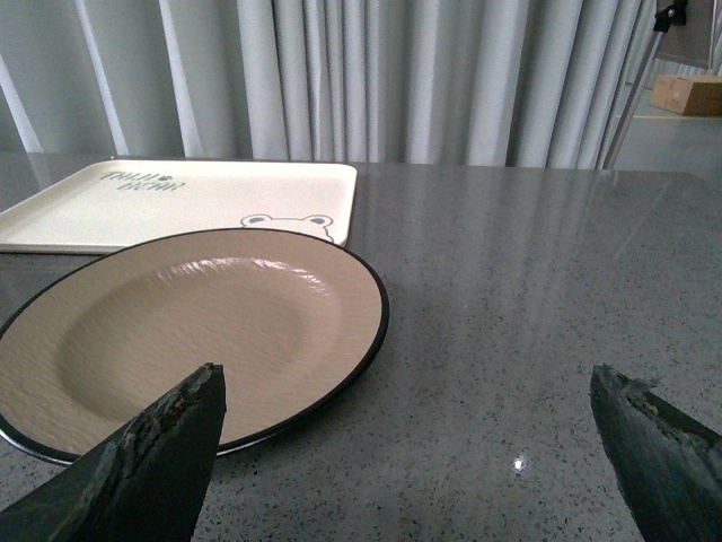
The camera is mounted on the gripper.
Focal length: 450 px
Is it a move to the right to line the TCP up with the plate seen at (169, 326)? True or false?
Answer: False
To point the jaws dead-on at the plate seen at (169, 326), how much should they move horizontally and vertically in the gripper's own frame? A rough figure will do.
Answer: Left by 14 cm / down by 11 cm
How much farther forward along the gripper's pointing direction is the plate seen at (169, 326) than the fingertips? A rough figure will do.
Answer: Around 17 cm
